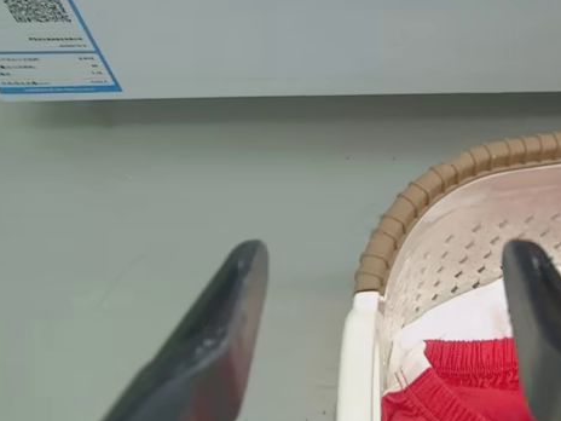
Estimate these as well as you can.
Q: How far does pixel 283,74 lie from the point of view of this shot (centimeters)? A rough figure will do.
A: The camera is separated from pixel 283,74 by 32 cm.
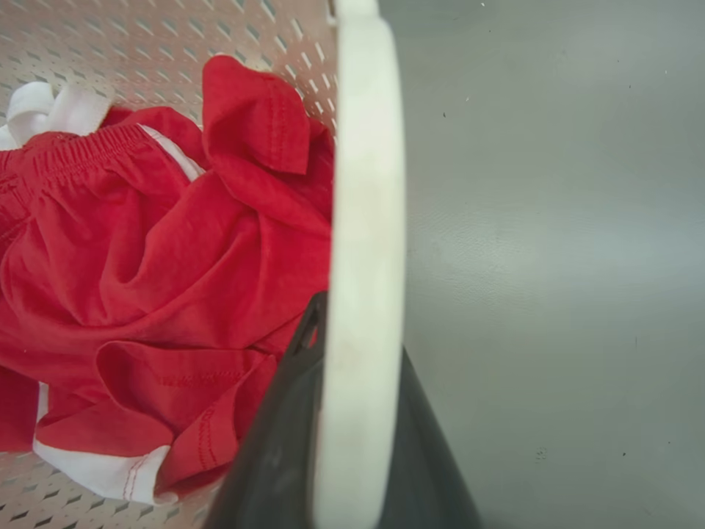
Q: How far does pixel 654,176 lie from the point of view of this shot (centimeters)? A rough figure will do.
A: The camera is separated from pixel 654,176 by 27 cm.
